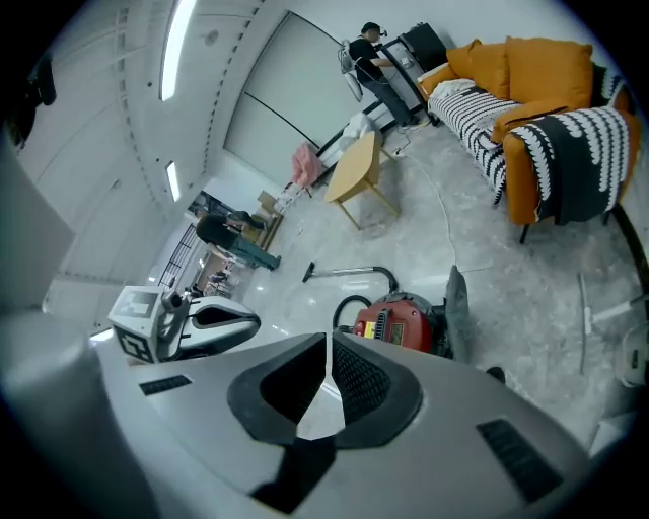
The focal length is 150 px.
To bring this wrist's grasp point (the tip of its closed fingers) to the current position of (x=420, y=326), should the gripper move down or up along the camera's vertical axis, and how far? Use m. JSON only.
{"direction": "down", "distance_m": 0.116}

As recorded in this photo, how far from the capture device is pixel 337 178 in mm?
1276

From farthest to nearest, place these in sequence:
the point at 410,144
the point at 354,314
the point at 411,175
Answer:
1. the point at 410,144
2. the point at 411,175
3. the point at 354,314

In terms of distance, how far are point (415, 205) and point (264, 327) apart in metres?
2.398

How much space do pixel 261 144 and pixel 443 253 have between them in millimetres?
4168

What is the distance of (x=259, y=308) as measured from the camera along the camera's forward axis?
8.725 ft

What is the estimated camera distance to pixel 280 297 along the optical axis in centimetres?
215.2

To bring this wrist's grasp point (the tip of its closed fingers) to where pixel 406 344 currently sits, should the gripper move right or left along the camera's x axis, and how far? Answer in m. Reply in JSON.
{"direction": "right", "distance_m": 0.222}

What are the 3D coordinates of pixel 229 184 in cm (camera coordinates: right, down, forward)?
(-312.2, -254.5, 427.9)

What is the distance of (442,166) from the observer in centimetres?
96.0

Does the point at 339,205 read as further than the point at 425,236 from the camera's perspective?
Yes

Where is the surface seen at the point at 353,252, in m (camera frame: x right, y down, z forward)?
(0.260, -0.085, 1.373)

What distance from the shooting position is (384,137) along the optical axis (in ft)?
6.507

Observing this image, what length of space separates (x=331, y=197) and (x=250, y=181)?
13.492ft

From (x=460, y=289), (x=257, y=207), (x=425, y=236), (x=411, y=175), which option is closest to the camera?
(x=460, y=289)

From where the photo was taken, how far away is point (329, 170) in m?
3.153

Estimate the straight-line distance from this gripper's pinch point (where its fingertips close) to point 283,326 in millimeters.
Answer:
1832

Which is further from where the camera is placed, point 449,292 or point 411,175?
point 411,175

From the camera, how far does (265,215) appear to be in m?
5.172

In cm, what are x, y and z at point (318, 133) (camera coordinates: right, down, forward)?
(-11.6, -260.6, 256.9)

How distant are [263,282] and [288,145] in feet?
10.205

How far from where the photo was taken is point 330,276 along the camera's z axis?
148.1cm

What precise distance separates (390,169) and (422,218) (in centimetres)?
90.5

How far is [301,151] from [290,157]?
0.500 m

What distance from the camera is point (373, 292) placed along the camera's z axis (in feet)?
3.354

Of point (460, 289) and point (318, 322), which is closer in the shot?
point (460, 289)

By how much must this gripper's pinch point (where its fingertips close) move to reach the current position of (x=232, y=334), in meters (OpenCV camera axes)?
(-0.107, 0.036, 0.058)
